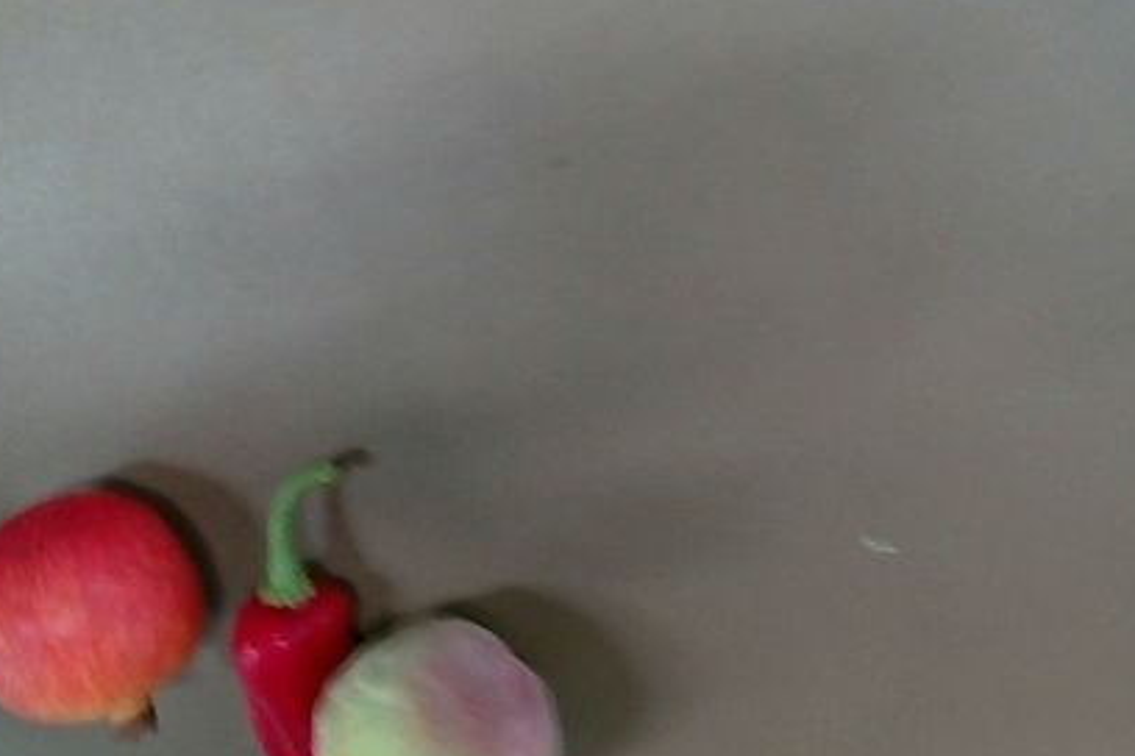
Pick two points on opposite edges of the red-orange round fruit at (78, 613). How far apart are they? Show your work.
Actual size ≈ 7.9 cm
Opposite edges: (68, 721), (91, 489)
Size in the image = √((91 − 68)² + (721 − 489)²) = 233 px
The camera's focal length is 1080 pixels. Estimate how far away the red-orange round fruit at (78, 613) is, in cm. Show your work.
Distance from the camera = focal length × actual size ÷ size in the image = 1080 × 7.9 ÷ 233 = 36.6 cm
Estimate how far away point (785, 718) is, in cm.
37.2
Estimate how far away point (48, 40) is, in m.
0.32
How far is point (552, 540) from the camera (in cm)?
36.1
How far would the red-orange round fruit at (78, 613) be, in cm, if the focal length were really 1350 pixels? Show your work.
Distance from the camera = focal length × actual size ÷ size in the image = 1350 × 7.9 ÷ 233 = 45.8 cm
